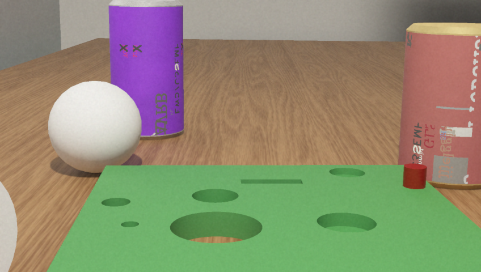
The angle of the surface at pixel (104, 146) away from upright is 13°.
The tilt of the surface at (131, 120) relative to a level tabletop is 76°.
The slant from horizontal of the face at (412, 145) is 90°.
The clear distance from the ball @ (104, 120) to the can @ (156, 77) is 3 in.
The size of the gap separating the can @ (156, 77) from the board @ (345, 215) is 5 in.
